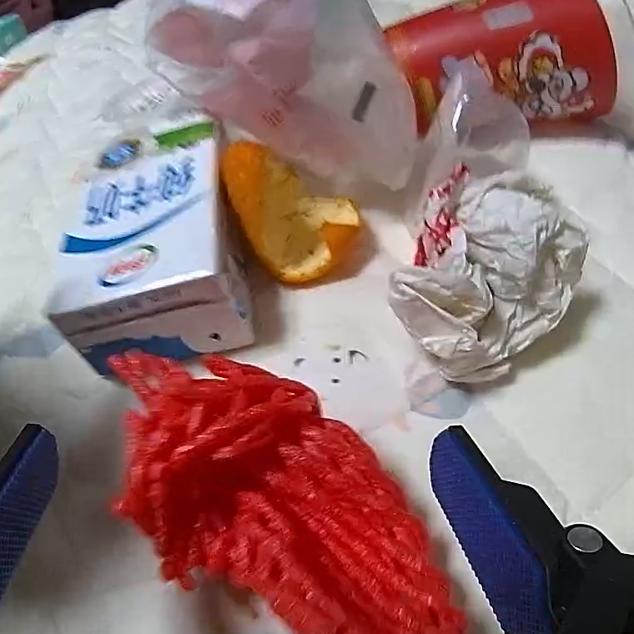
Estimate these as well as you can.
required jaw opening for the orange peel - 3.5 cm
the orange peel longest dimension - 5.4 cm
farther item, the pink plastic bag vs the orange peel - The orange peel
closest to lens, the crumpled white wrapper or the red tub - The crumpled white wrapper
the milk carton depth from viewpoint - 17.2 cm
